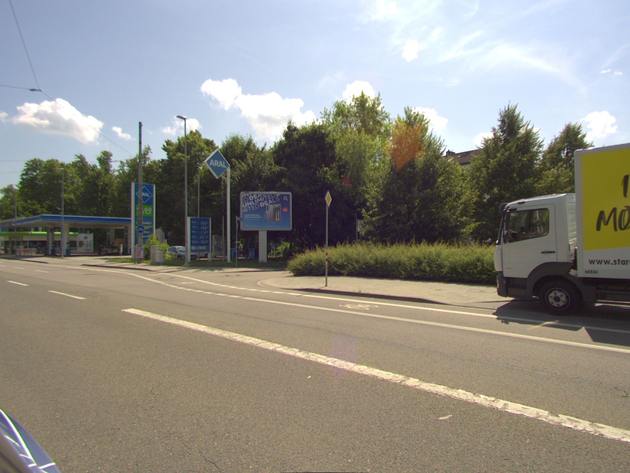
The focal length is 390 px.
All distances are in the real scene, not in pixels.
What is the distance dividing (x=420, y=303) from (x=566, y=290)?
3400 mm

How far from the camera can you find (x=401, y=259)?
52.1ft

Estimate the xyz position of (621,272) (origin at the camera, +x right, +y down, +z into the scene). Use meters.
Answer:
(5.91, 0.68, 7.40)

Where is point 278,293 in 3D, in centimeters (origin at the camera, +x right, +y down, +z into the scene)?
(-120, 180, 1292)

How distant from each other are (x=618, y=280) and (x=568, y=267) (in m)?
1.12

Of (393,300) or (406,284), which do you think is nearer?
(393,300)

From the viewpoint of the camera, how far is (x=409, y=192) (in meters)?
20.9

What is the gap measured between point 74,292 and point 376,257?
10.8m

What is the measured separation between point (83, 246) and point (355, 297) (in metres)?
83.6

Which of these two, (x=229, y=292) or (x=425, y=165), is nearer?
(x=229, y=292)

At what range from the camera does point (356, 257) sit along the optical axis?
56.5 feet

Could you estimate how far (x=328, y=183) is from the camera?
30.7m

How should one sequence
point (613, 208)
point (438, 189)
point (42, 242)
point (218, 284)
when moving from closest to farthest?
point (613, 208) < point (218, 284) < point (438, 189) < point (42, 242)

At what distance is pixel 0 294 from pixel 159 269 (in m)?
14.8

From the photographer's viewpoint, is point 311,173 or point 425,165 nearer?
point 425,165

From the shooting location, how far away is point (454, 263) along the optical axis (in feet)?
45.9

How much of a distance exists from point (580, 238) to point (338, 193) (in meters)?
23.6

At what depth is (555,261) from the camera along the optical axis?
829cm

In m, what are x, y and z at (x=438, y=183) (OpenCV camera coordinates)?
(6.78, -2.83, 21.41)

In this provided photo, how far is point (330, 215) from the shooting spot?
3700 cm

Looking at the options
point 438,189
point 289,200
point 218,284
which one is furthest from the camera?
point 289,200

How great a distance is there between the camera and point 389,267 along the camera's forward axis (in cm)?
1587

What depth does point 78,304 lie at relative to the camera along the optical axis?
9.76 metres
